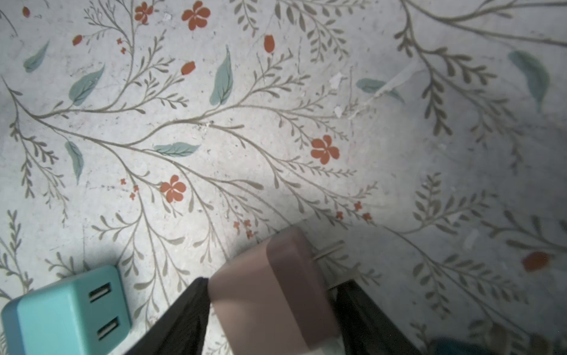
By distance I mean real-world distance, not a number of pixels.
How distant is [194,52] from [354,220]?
0.411 feet

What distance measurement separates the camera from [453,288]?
0.321 ft

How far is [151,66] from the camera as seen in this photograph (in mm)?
119

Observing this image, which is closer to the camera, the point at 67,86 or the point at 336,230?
the point at 336,230

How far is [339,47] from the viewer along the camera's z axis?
0.105 metres

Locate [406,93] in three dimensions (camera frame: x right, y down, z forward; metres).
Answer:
(0.060, -0.039, 0.101)

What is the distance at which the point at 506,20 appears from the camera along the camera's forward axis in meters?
0.096

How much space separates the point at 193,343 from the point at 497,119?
158 millimetres

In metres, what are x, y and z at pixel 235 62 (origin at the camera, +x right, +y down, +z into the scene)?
(-0.027, -0.061, 0.112)

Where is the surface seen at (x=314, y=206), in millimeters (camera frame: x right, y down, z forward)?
(16, 14, 106)

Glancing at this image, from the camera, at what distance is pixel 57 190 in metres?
0.126

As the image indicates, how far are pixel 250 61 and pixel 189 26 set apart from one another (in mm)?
44

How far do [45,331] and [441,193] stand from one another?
0.200 meters

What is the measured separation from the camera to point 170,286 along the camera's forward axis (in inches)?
4.54

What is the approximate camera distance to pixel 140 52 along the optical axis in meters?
0.120

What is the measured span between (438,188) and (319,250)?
63 millimetres

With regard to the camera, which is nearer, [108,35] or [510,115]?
[510,115]

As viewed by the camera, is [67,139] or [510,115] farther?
[67,139]

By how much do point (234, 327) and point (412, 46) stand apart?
14.6 centimetres

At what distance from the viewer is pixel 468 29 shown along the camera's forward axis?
9.8 cm

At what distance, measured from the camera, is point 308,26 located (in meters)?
0.107
